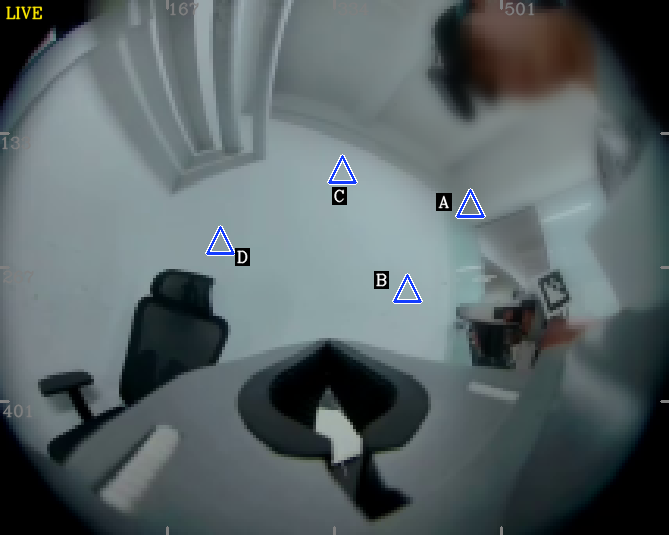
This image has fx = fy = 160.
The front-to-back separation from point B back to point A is 733 millimetres.
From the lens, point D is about 794 millimetres away.
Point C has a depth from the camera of 1169 millimetres.
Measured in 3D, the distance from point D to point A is 3169 millimetres.
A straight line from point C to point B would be 1099 millimetres long.
